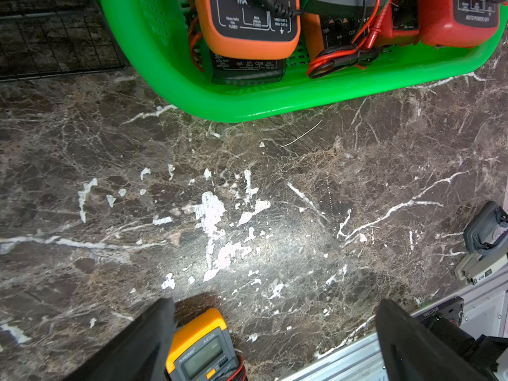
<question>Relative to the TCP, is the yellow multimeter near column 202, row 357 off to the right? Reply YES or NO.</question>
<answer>NO</answer>
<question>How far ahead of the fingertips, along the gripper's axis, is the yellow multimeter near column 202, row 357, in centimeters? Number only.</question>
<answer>7.0</answer>
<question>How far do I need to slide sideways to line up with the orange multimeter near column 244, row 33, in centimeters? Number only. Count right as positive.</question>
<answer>-2.1</answer>
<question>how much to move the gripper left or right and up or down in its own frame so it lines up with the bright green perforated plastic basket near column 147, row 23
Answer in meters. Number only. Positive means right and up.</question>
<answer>-0.080, 0.115</answer>
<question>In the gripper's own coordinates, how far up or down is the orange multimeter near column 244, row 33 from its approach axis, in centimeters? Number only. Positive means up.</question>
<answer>11.2</answer>
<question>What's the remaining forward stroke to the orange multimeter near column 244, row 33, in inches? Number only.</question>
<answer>4.7</answer>
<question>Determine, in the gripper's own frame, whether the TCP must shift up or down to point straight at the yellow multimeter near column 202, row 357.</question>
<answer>down</answer>
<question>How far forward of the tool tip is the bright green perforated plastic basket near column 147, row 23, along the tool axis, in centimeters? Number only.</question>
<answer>10.1</answer>
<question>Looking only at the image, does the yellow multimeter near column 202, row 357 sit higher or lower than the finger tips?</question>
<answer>lower</answer>
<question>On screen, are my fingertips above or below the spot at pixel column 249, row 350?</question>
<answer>above</answer>
